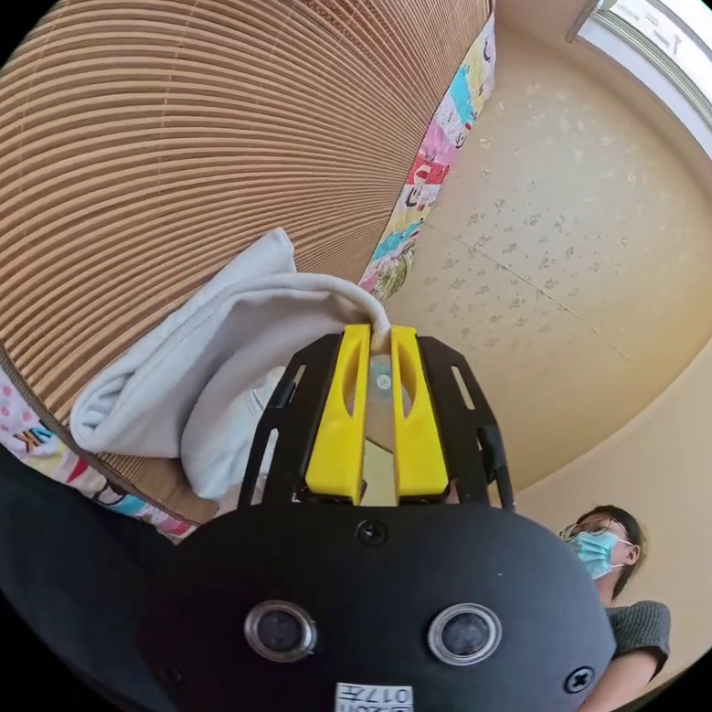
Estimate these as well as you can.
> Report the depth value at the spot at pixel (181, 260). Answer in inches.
about 7.5in
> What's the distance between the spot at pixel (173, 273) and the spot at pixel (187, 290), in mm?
about 29mm
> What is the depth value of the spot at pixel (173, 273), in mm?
about 188mm
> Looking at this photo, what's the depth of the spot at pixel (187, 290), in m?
about 0.216m
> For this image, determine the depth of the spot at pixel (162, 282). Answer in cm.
about 18.2cm
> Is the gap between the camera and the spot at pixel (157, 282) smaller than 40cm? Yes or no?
yes
